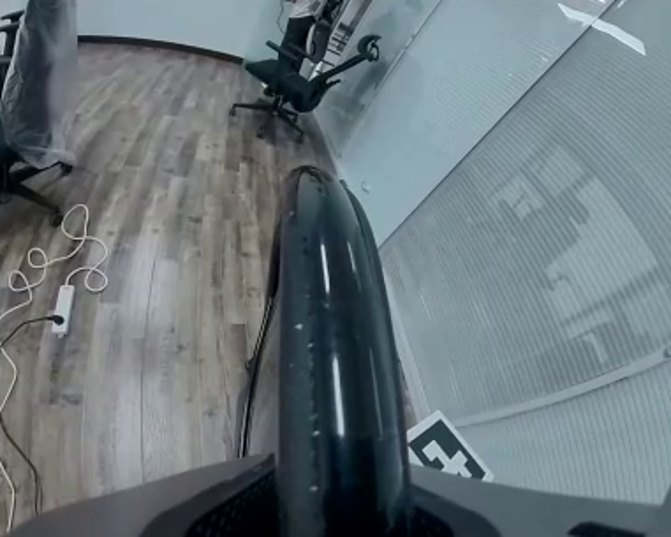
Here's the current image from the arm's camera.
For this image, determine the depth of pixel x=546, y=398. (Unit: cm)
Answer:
~76.9 cm
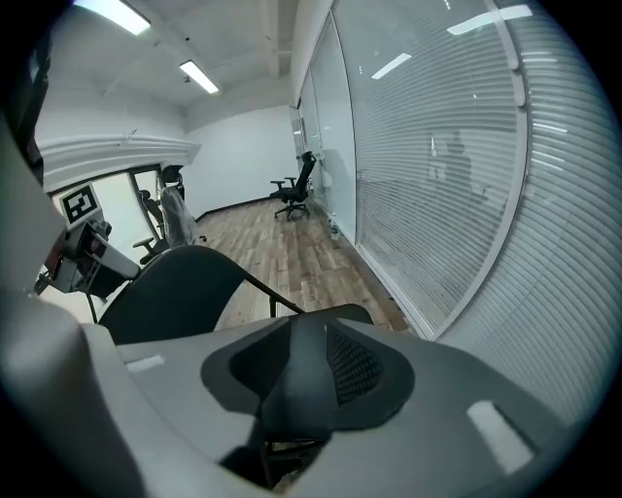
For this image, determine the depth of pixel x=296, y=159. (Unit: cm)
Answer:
~356.1 cm
